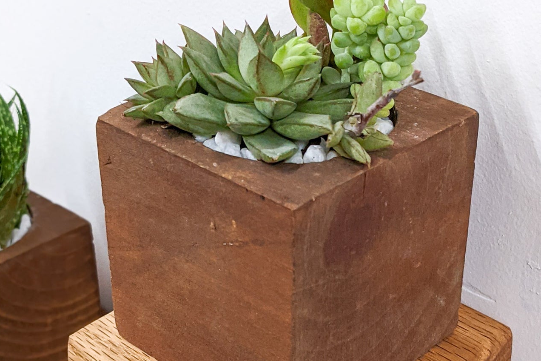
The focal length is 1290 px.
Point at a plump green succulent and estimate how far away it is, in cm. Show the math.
Location: (256, 90)
Opposite edges: (141, 64), (349, 100)
Span in the image = sqrt((349 - 141)**2 + (100 - 64)**2) = 211 px
True span ~ 6.8 cm
Depth = focal length * true span / span in the image = 1290 * 6.8 / 211 = 41.6 cm
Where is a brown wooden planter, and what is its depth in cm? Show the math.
Location: (290, 260)
Opposite edges: (113, 276), (464, 247)
Span in the image = sqrt((464 - 113)**2 + (276 - 247)**2) = 352 px
True span ~ 11.8 cm
Depth = focal length * true span / span in the image = 1290 * 11.8 / 352 = 43.2 cm
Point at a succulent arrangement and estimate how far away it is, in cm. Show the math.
Location: (292, 72)
Opposite edges: (125, 114), (425, 30)
Span in the image = sqrt((425 - 125)**2 + (114 - 30)**2) = 312 px
True span ~ 10.1 cm
Depth = focal length * true span / span in the image = 1290 * 10.1 / 312 = 41.8 cm
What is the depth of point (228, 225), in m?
0.414
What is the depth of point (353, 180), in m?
0.401
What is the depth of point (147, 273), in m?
0.459
